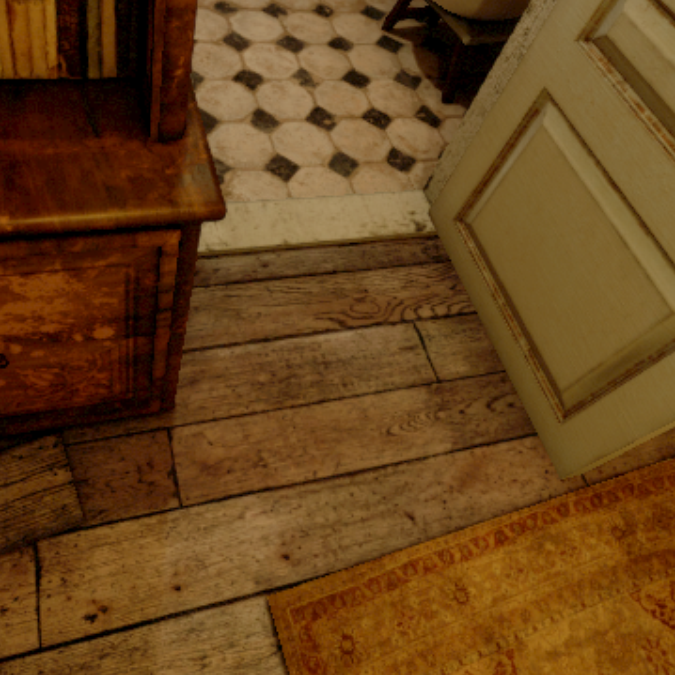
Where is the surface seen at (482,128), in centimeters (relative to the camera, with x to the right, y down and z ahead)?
(49, -73, 212)

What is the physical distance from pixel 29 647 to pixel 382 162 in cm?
215

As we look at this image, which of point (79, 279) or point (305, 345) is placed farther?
point (305, 345)

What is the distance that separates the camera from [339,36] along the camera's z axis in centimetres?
304

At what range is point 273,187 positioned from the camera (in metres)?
2.38

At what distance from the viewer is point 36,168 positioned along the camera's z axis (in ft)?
3.11

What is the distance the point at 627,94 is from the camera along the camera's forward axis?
1.62m

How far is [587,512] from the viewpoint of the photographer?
2042 millimetres

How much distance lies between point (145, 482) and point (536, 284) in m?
1.35

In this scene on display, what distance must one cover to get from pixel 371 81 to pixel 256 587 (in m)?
2.34

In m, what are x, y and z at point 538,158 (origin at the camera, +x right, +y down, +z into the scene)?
(0.61, -0.56, 1.91)

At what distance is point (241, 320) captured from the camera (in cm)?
203

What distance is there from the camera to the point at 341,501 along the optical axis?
183 centimetres

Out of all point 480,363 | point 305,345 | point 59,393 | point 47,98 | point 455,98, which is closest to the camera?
point 47,98

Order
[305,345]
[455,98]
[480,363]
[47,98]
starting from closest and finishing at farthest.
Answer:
1. [47,98]
2. [305,345]
3. [480,363]
4. [455,98]

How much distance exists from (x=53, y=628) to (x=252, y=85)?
225 centimetres

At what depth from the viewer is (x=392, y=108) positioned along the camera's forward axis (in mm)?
2849

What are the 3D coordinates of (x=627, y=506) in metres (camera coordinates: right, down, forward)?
(0.90, 0.52, 2.10)

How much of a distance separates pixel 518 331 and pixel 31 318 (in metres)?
1.57

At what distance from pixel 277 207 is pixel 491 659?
5.23 ft

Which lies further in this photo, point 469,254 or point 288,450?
point 469,254

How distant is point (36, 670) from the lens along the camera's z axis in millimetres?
1406

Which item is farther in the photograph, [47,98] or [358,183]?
[358,183]
